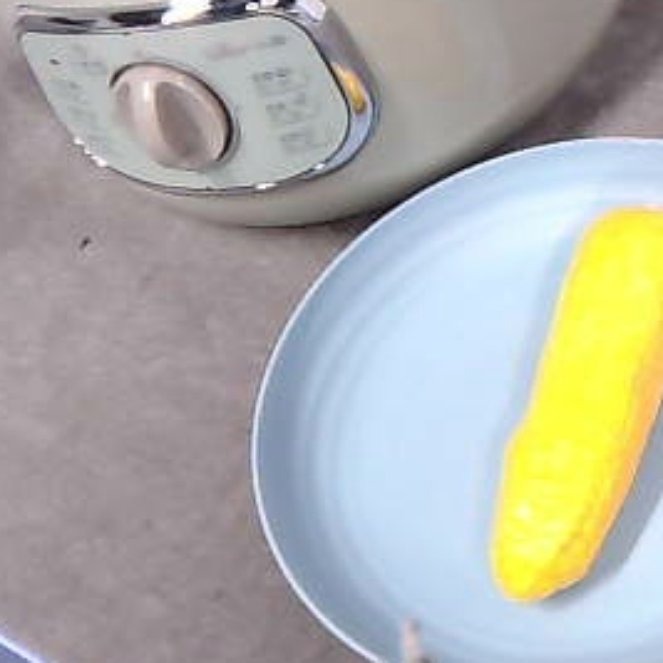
the corn at pixel (636, 274)_width (mm): 35
the corn at pixel (636, 274) len (mm): 127
